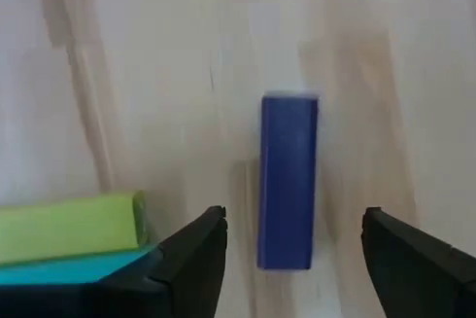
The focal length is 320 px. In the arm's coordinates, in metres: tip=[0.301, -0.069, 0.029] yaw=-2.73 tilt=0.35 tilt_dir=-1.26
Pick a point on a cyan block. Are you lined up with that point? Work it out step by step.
Cyan block: at (60, 270)
Spot straight below the gripper: (289, 211)
Error right in the picture ~ -0.097 m
Error up in the picture ~ -0.025 m
Picture right, in the arm's axes = (cos(yaw), sin(yaw)) = (cos(-2.73), sin(-2.73)) = (-0.916, -0.400)
Picture up, in the arm's axes = (-sin(yaw), cos(yaw)) = (0.400, -0.916)
Move = error right * picture right + error up * picture up = -0.097 * (-0.916, -0.400) + (-0.025) * (0.400, -0.916) = (0.079, 0.062) m
Target = tip + move = (0.301, -0.069) + (0.079, 0.062) = (0.380, -0.007) m
Distance to move = sqrt(0.079**2 + 0.062**2) = 0.100 m
Lined up (within 0.02 m)? 0.100 >= 0.02, so no
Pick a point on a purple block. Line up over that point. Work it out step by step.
Purple block: at (288, 182)
Spot straight below the gripper: (289, 211)
Error right in the picture ~ -0.001 m
Error up in the picture ~ 0.012 m
Picture right, in the arm's axes = (cos(yaw), sin(yaw)) = (cos(-2.73), sin(-2.73)) = (-0.916, -0.400)
Picture up, in the arm's axes = (-sin(yaw), cos(yaw)) = (0.400, -0.916)
Move = error right * picture right + error up * picture up = -0.001 * (-0.916, -0.400) + 0.012 * (0.400, -0.916) = (0.006, -0.011) m
Target = tip + move = (0.301, -0.069) + (0.006, -0.011) = (0.307, -0.080) m
Distance to move = sqrt(0.006**2 + (-0.011)**2) = 0.013 m
Lined up before moving (within 0.02 m)? 0.013 < 0.02, so yes
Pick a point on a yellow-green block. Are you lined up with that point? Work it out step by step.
Yellow-green block: at (46, 229)
Spot straight below the gripper: (289, 211)
Error right in the picture ~ -0.103 m
Error up in the picture ~ -0.008 m
Picture right, in the arm's axes = (cos(yaw), sin(yaw)) = (cos(-2.73), sin(-2.73)) = (-0.916, -0.400)
Picture up, in the arm's axes = (-sin(yaw), cos(yaw)) = (0.400, -0.916)
Move = error right * picture right + error up * picture up = -0.103 * (-0.916, -0.400) + (-0.008) * (0.400, -0.916) = (0.091, 0.049) m
Target = tip + move = (0.301, -0.069) + (0.091, 0.049) = (0.392, -0.020) m
Distance to move = sqrt(0.091**2 + 0.049**2) = 0.103 m
Lined up (within 0.02 m)? 0.103 >= 0.02, so no
